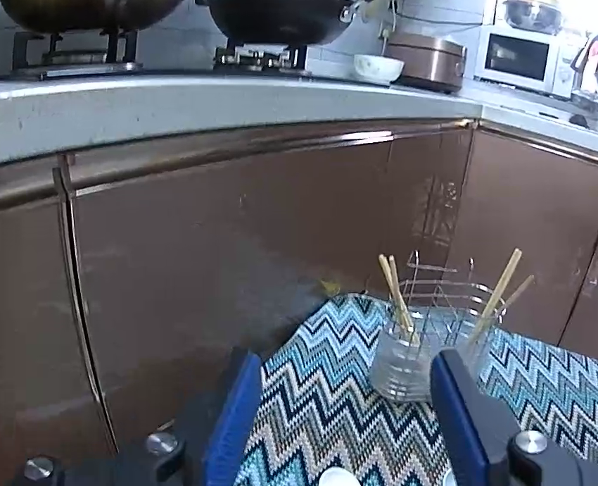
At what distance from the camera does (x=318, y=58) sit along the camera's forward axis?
4.525 feet

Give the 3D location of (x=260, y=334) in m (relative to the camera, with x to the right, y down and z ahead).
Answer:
(-0.054, 0.125, 0.581)

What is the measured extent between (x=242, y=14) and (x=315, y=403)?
67.9 cm

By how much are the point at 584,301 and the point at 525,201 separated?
0.36 meters

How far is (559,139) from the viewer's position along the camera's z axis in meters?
1.03

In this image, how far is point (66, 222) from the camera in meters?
0.30

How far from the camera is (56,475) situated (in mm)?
69

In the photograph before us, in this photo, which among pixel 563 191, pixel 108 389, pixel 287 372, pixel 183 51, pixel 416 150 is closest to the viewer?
pixel 108 389

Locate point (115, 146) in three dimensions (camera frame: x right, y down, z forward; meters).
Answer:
(-0.145, -0.074, 0.312)

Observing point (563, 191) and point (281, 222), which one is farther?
point (563, 191)

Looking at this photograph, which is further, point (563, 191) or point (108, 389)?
point (563, 191)

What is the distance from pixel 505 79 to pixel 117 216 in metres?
1.67

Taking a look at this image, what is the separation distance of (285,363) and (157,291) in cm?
21.7

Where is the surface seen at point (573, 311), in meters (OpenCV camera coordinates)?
(0.834, 0.213, 1.122)

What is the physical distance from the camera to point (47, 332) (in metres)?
0.31

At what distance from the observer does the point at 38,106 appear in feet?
0.80

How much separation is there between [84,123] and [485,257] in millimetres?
1238

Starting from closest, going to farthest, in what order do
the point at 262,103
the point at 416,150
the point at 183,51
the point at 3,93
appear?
the point at 3,93, the point at 262,103, the point at 416,150, the point at 183,51

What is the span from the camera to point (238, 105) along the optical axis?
0.40m

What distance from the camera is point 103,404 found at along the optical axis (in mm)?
379

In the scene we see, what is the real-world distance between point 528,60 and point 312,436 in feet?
5.37

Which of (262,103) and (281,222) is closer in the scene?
(262,103)

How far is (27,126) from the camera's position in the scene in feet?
0.80
